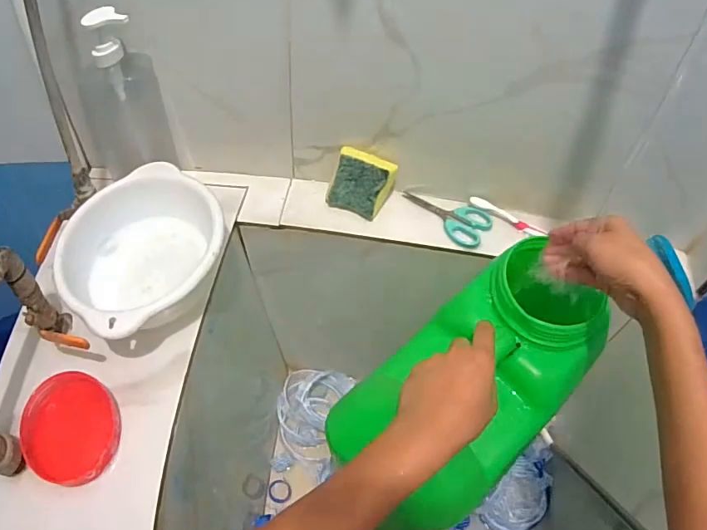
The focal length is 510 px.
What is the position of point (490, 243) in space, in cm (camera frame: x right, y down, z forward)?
(17.5, -3.0, 64.3)

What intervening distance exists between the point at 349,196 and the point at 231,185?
170 millimetres

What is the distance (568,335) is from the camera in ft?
1.52

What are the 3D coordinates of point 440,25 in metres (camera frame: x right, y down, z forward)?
(0.080, -0.249, 0.481)

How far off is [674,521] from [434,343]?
30.6 centimetres

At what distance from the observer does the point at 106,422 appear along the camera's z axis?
46.6 cm

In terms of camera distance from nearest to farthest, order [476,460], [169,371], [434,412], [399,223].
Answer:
[434,412] < [476,460] < [169,371] < [399,223]

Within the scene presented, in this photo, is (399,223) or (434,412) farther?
(399,223)

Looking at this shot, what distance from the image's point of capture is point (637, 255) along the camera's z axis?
1.167 feet

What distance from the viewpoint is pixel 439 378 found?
0.39 m

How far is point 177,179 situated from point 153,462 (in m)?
0.32

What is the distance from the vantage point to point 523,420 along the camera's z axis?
471 millimetres

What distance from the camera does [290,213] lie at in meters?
0.66

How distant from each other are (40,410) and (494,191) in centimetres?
62.5

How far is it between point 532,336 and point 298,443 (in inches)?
21.60

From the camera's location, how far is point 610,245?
373 millimetres

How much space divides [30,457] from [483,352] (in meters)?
0.49

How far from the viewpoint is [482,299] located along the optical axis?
0.52 metres

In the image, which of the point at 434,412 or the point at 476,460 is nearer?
the point at 434,412

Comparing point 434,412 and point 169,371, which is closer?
point 434,412

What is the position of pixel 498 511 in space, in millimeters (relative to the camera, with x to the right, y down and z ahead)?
(252, 433, 804)

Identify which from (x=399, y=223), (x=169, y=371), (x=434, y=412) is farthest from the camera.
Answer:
(x=399, y=223)

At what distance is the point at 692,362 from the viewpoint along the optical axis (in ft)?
1.01
